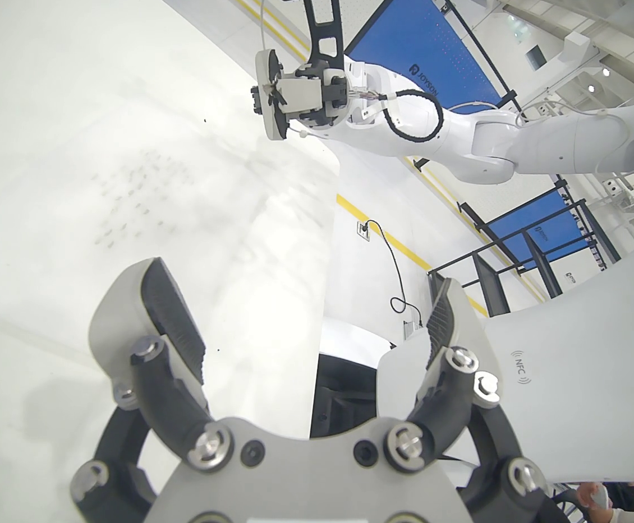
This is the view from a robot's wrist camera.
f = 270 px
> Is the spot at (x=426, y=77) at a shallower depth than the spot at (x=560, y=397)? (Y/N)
N
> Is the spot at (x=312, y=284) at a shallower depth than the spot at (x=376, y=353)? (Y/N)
Y
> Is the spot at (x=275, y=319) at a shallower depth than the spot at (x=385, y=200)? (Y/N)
Y
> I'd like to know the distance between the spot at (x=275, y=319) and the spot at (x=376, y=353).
0.679 meters
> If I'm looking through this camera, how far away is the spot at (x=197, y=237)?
0.307 meters
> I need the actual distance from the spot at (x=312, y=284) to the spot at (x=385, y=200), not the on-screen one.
2.237 meters
